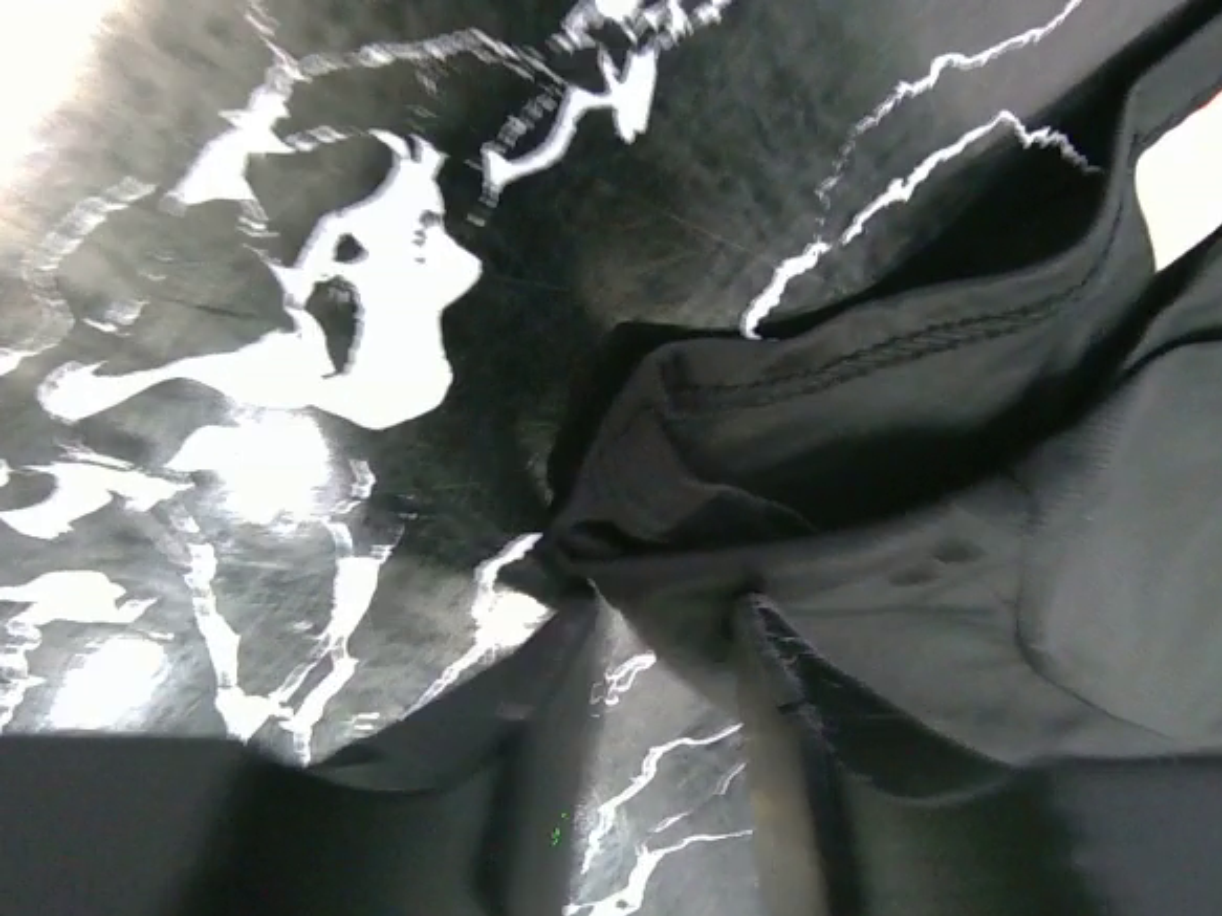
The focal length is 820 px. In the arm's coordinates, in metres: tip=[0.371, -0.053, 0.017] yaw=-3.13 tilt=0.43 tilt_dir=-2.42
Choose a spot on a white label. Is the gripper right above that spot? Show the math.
White label: pixel (1212, 162)
Spot straight below the gripper: (663, 616)
Gap right in the image ≈ 0.097 m
Gap up in the image ≈ 0.074 m
Image right, in the arm's axes = (cos(yaw), sin(yaw)) = (cos(-3.13), sin(-3.13)) = (-1.000, -0.012)
Image up, in the arm's axes = (-sin(yaw), cos(yaw)) = (0.012, -1.000)
Move = gap right · image right + gap up · image up = 0.097 · (-1.000, -0.012) + 0.074 · (0.012, -1.000) = (-0.096, -0.075) m
Goal = tip + move = (0.371, -0.053) + (-0.096, -0.075) = (0.275, -0.128) m
Length of the move = √((-0.096)² + (-0.075)²) = 0.122 m
Lined up (within 0.02 m)? 0.122 ≥ 0.02, so no
